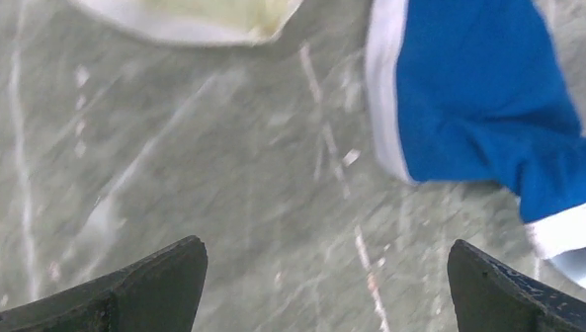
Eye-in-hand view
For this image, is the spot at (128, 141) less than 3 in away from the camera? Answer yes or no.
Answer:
no
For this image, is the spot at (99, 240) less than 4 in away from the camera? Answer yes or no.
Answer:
no
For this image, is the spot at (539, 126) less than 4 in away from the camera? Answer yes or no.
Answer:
no
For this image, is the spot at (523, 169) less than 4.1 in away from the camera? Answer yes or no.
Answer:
no
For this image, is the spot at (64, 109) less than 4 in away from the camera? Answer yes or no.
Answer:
no
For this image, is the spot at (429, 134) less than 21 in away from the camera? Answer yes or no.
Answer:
yes
